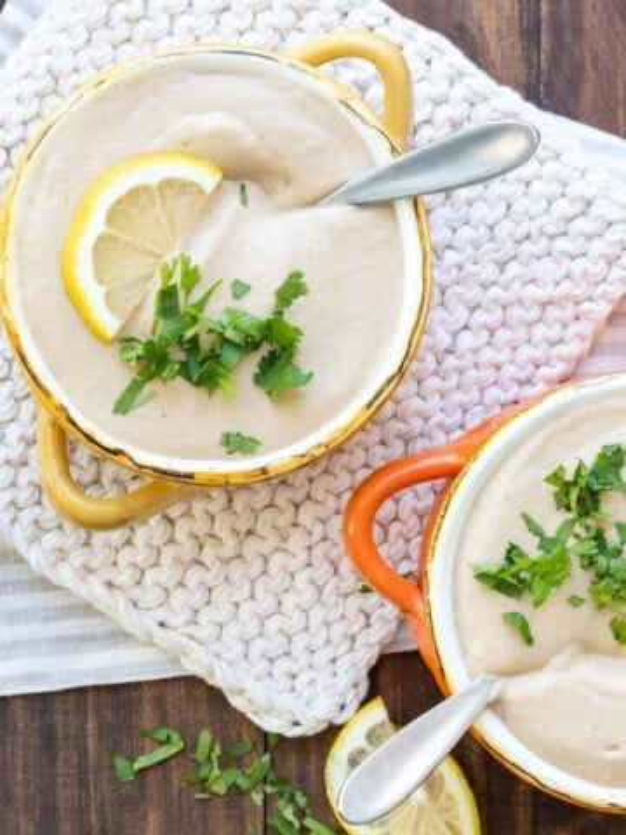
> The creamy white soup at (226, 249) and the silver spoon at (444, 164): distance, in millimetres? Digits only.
74
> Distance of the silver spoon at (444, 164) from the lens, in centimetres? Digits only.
74.7
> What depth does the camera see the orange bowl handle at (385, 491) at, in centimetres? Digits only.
74.6
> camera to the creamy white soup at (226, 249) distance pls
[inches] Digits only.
28.9
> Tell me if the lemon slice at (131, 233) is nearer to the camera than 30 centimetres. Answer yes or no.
No.
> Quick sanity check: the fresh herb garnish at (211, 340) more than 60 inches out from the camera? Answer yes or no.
No.
